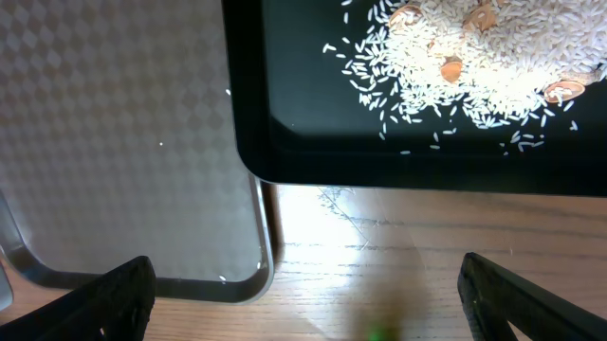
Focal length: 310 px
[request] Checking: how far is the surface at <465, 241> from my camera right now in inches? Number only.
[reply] 8.9
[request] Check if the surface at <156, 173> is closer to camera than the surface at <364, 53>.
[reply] no
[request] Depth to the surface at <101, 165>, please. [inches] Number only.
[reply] 10.6
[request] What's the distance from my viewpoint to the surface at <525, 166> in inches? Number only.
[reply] 7.7
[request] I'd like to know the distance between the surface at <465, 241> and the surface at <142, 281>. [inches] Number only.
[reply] 8.6
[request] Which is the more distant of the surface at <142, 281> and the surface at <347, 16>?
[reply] surface at <347, 16>
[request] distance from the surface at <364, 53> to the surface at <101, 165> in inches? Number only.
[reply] 9.4
